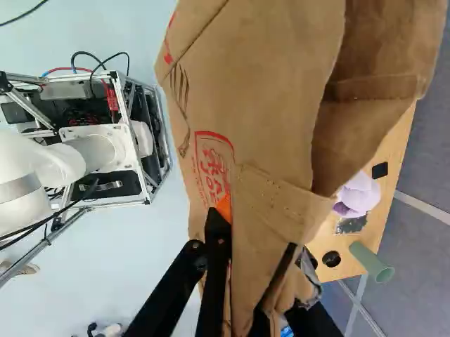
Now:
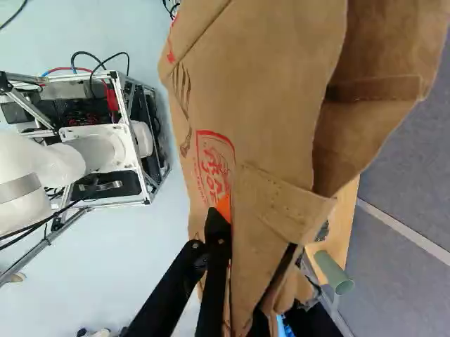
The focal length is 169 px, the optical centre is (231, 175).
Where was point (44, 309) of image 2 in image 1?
[53, 304]
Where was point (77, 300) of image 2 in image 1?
[89, 294]
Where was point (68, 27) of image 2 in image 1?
[101, 11]
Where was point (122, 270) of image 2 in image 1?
[138, 263]
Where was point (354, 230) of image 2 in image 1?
[386, 222]
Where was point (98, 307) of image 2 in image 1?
[109, 301]
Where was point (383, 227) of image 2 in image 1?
[420, 217]
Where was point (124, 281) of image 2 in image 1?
[138, 275]
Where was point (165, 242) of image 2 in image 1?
[183, 235]
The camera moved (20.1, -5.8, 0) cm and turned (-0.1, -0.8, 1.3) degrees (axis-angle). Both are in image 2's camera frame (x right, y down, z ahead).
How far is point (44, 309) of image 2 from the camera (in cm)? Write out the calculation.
Same point in image 1: (53, 304)
Lens distortion: too large to triangulate
Estimated depth ≈ 165.1 cm
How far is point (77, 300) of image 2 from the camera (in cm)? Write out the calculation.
Same point in image 1: (89, 294)
Lens distortion: too large to triangulate
Estimated depth ≈ 165.6 cm
